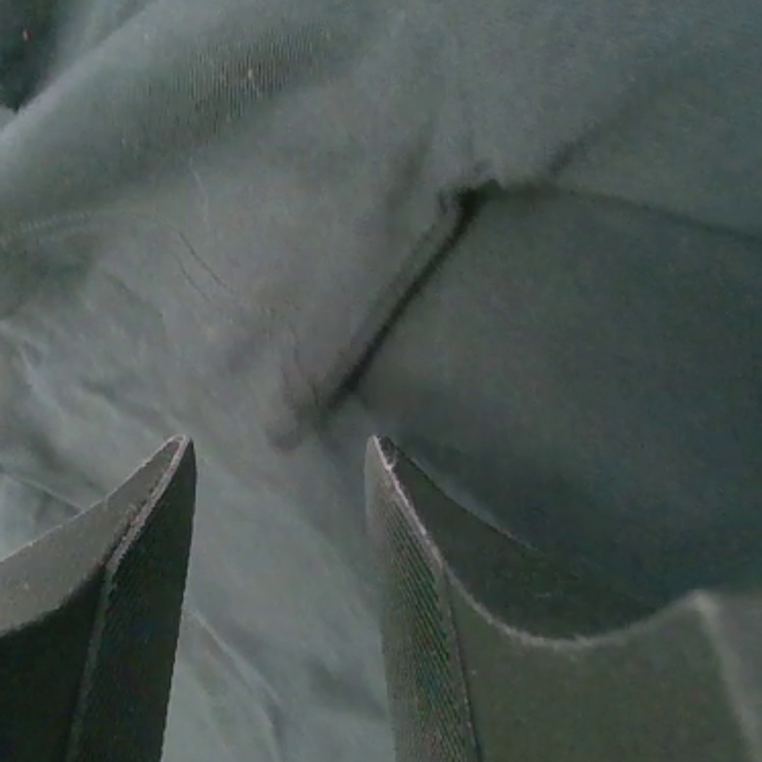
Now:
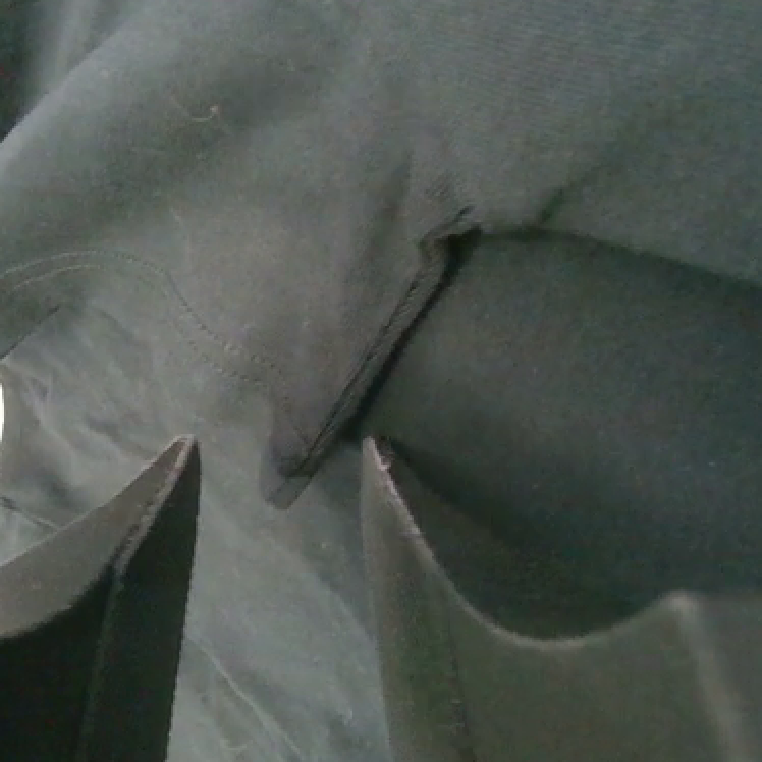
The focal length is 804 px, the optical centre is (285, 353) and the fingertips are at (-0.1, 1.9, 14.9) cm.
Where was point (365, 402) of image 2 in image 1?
[372, 350]
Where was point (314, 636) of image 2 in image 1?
[302, 582]
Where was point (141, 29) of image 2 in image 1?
out of view
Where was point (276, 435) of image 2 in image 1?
[282, 384]
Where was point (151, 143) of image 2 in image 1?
[185, 104]
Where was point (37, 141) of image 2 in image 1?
[73, 98]
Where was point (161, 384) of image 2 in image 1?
[172, 337]
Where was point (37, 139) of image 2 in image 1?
[73, 96]
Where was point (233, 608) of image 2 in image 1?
[221, 563]
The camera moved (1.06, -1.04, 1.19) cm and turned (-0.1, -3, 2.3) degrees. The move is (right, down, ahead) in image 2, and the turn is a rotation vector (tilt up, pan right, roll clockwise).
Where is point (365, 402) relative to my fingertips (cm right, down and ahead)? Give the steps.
Same point in image 1: (372, 350)
Lens distortion: small
Corrected for the turn = (372, 350) rotated by (0.1, 3, -2.3) degrees = (415, 344)
Disparity in y = 344 − 402 = -58 px
Pixels from centre = 344 − 353 = -9 px
Depth = (focal length × move down − pixels from centre × move ahead) / disparity = (804 × (-1.04) − (-9) × 1.19) / (-58) = (-836.16 − (-10.71)) / (-58) = -825.45 / (-58) = 14.2 cm
Right of the camera = (x − centre x) × depth / focal length = (365 − 285) × 14.2 / 804 = 1.4 cm
Down from the camera = (y − centre y) × depth / focal length = (402 − 353) × 14.2 / 804 = 0.9 cm
From the fingertips = (right, down, depth) − fingertips = (1.4, 0.9, 14.2) − (-0.1, 1.9, 14.9) = (1.5, -1.0, -0.7) cm
Between the fingers? maybe
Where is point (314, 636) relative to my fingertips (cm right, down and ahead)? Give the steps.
Same point in image 1: (302, 582)
Lens distortion: small
Corrected for the turn = (302, 582) rotated by (0.1, 3, -2.3) degrees = (353, 579)
Disparity in y = 579 − 636 = -57 px
Pixels from centre = 579 − 353 = 226 px
Depth = (focal length × move down − pixels from centre × move ahead) / disparity = (804 × (-1.04) − 226 × 1.19) / (-57) = (-836.16 − 268.94) / (-57) = -1105.1 / (-57) = 19.4 cm
Right of the camera = (x − centre x) × depth / focal length = (314 − 285) × 19.4 / 804 = 0.7 cm
Down from the camera = (y − centre y) × depth / focal length = (636 − 353) × 19.4 / 804 = 6.8 cm
From the fingertips = (right, down, depth) − fingertips = (0.7, 6.8, 19.4) − (-0.1, 1.9, 14.9) = (0.8, 4.9, 4.5) cm
Between the fingers? no
